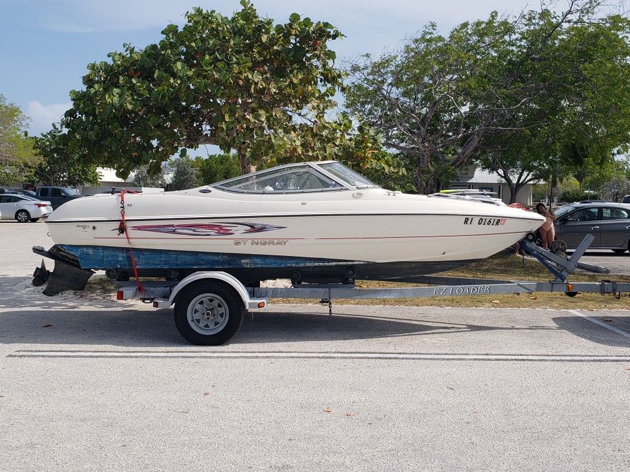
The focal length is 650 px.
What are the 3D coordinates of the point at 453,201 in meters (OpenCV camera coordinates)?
(1.66, -0.41, 7.85)

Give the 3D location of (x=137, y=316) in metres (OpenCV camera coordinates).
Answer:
(-2.46, 1.12, 9.03)

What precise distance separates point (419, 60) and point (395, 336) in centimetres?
1048

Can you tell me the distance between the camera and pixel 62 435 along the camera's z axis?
463 cm

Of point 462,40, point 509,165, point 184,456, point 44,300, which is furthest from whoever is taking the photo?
point 509,165

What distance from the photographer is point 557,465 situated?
4.20 metres

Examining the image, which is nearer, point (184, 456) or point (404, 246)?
point (184, 456)

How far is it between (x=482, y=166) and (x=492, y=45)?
19.5 metres

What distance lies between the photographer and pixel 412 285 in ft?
32.3

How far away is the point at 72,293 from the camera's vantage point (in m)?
10.8

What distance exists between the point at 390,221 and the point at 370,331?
4.96 feet

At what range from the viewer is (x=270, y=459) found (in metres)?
4.25

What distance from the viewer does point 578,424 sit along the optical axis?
195 inches

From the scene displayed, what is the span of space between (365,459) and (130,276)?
15.6 ft

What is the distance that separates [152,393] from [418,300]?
217 inches

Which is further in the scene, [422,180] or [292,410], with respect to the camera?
[422,180]

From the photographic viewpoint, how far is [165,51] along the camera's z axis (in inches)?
411

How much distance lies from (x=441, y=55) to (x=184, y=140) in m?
8.37

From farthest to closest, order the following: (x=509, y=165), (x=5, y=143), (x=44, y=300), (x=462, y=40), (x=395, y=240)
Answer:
(x=5, y=143)
(x=509, y=165)
(x=462, y=40)
(x=44, y=300)
(x=395, y=240)

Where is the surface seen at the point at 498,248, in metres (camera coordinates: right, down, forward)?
(2.25, 0.15, 8.00)

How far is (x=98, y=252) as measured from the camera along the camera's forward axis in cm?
781

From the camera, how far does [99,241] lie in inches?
305

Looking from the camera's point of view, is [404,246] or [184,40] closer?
[404,246]
